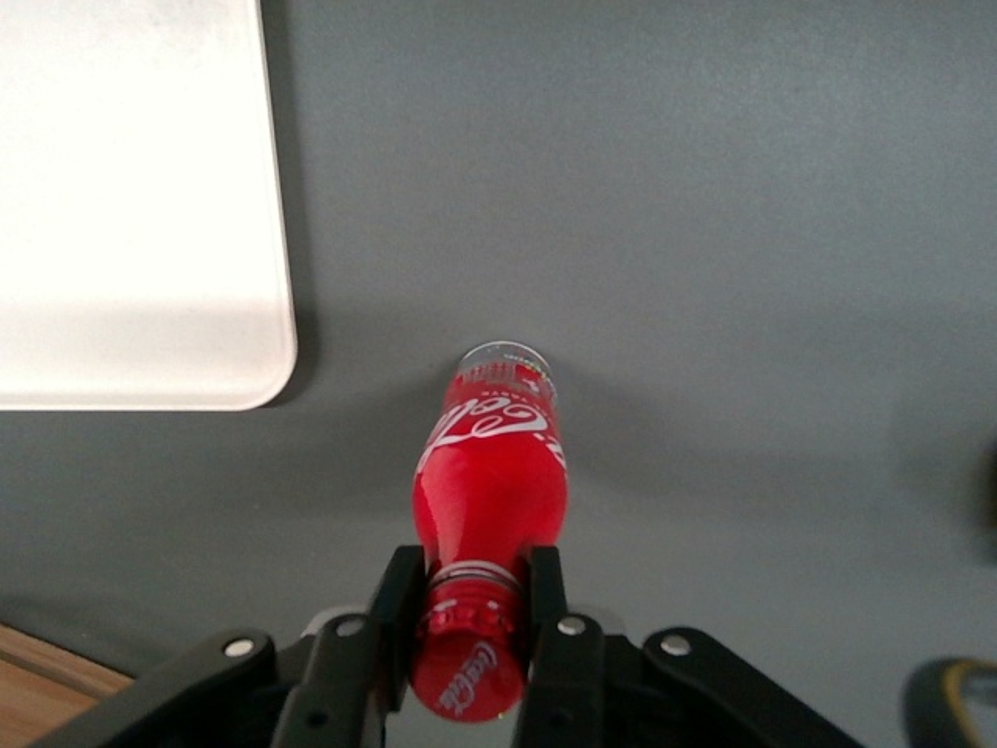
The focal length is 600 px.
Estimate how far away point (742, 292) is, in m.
0.28
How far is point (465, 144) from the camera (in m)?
0.26
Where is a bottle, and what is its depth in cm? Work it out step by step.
Pixel: (491, 476)
Endpoints: (418, 532), (558, 532)
Apparent span = 558 - 418 = 140 px
True span ≈ 3.9 cm
Depth = focal length * true span / apparent span = 600 * 3.9 / 140 = 16.7 cm
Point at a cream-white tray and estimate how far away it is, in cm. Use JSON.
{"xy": [133, 204], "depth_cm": 26.9}
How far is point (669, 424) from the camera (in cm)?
29.7
